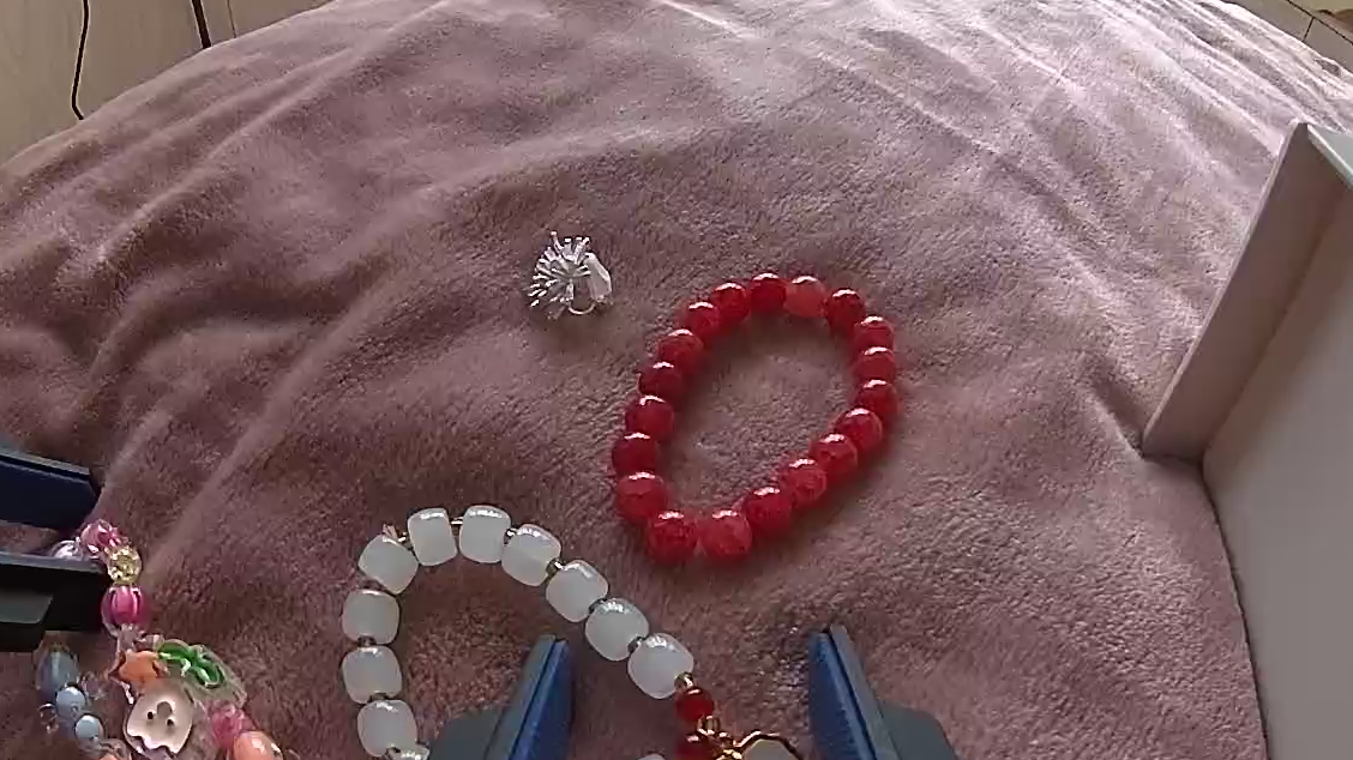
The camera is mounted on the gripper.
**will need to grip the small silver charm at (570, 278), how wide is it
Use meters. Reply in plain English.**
A gripper closing on the small silver charm at (570, 278) needs an opening of about 0.018 m.

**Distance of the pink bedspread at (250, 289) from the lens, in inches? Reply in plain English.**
Relative to the camera, the pink bedspread at (250, 289) sits at a depth of 6.3 in.

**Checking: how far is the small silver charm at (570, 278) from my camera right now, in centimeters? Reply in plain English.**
From where the picture was taken, the small silver charm at (570, 278) is about 16.5 cm away.

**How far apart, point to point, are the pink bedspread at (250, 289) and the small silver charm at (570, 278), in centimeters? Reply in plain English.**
From the pink bedspread at (250, 289) to the small silver charm at (570, 278) it is 8.5 cm.

